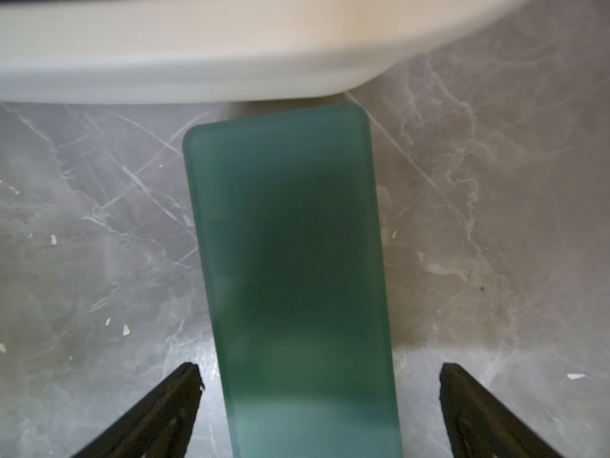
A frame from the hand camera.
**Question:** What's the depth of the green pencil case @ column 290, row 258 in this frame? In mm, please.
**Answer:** About 100 mm

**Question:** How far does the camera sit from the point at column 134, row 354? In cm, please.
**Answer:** About 13.4 cm

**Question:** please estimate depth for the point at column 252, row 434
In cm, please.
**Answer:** About 10.6 cm

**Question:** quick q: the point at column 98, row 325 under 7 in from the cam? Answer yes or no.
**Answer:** Yes

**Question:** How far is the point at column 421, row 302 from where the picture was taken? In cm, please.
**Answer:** About 12.4 cm

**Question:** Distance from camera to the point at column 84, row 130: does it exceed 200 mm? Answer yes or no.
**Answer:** No

